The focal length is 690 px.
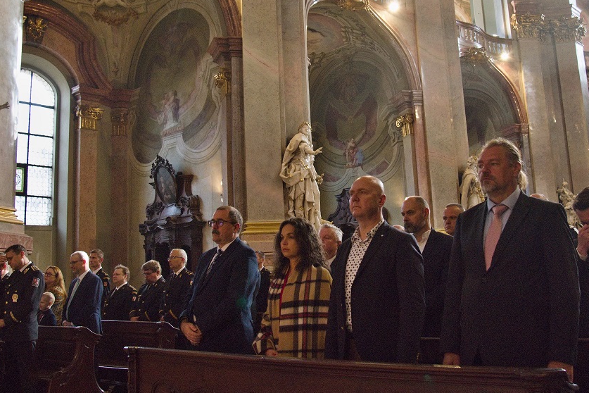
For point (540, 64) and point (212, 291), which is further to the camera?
point (540, 64)

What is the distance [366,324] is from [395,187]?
1263 cm

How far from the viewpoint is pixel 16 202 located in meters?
14.0

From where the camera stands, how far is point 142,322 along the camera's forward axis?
23.0 feet

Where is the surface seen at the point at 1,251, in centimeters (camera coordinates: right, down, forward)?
(-310, 57, 755)

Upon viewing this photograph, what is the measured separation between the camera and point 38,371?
21.0 ft

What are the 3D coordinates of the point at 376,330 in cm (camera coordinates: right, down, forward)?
(39, 63, 327)

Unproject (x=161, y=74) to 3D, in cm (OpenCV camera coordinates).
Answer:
(-284, -262, 1487)

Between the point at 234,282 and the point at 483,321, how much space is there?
1.86 m

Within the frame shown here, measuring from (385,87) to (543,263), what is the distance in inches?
518

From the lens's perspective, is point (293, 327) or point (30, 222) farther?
point (30, 222)

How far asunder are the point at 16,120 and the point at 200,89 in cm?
576

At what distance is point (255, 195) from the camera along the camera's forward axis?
11151 millimetres

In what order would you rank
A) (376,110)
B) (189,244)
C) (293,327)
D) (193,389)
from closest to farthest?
(193,389)
(293,327)
(189,244)
(376,110)

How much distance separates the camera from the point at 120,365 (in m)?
7.25

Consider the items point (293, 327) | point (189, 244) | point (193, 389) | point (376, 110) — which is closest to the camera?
point (193, 389)

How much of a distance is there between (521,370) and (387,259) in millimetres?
1379

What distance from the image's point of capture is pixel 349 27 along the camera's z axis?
575 inches

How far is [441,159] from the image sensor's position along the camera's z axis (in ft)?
46.1

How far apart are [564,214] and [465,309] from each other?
0.56m

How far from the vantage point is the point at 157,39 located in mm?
14709

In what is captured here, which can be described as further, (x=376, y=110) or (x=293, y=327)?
(x=376, y=110)

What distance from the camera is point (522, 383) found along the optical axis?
1952mm
